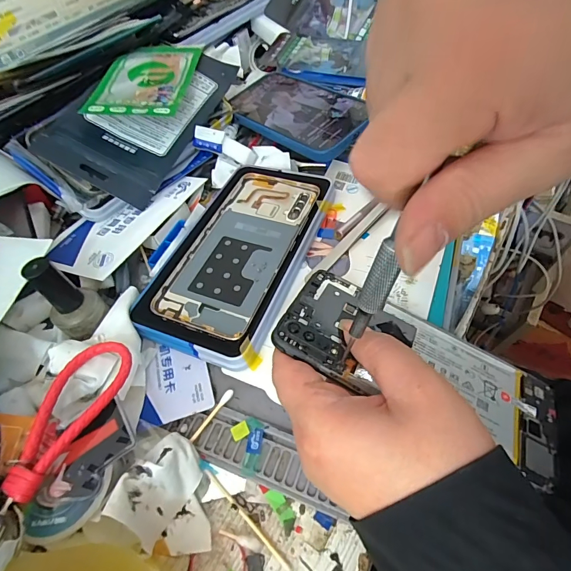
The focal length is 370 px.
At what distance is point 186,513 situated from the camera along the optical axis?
20.3cm

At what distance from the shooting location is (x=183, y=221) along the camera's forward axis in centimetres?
32.5

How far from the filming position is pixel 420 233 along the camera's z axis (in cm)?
11.0

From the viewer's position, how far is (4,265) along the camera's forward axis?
0.235 meters

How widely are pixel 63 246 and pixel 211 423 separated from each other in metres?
0.192

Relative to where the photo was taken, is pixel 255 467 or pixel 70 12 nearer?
pixel 255 467

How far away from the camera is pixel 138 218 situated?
1.026 feet

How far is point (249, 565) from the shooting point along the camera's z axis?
0.629 feet

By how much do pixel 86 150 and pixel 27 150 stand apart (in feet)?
0.141

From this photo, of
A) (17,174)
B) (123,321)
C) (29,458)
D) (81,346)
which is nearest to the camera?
(29,458)

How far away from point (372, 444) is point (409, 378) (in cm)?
3.4

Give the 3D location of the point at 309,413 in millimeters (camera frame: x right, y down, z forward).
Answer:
(11, 57, 166)

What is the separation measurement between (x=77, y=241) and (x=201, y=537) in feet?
0.775

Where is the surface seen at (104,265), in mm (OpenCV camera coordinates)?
(-135, -15, 278)

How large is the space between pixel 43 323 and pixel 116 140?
0.552 feet

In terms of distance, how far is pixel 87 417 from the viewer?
197mm

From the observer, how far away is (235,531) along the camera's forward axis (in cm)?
20.2

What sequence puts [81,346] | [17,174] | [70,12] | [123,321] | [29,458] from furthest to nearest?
[70,12] → [17,174] → [123,321] → [81,346] → [29,458]

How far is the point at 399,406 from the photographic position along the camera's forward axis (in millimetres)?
160

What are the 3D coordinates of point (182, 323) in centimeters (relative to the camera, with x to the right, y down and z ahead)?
(-7.1, 2.7, 25.8)

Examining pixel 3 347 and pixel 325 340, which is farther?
pixel 3 347

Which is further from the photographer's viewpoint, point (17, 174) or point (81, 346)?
point (17, 174)

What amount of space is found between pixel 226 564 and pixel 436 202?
0.204 metres
